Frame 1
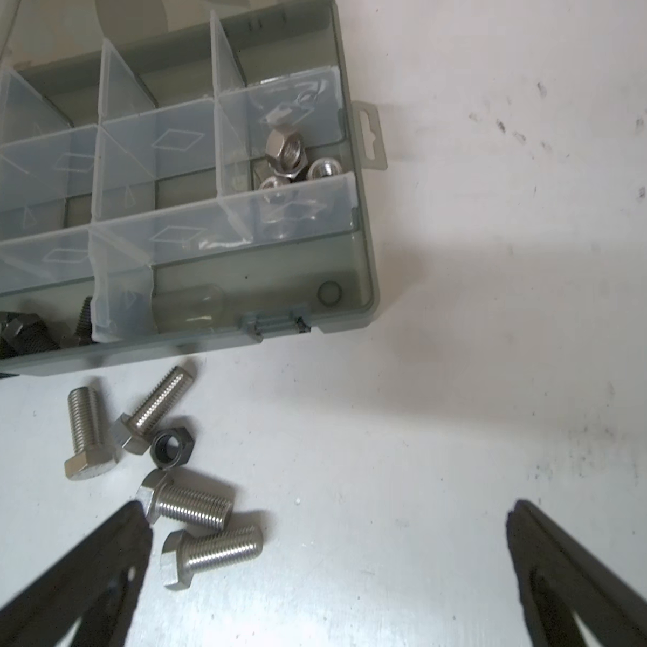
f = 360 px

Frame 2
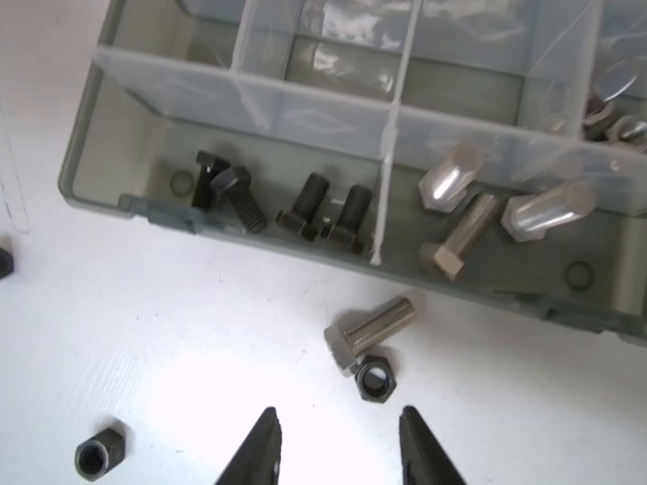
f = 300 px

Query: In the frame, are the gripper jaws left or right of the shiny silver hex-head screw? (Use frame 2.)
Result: left
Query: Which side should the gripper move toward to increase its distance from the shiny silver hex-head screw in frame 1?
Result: right
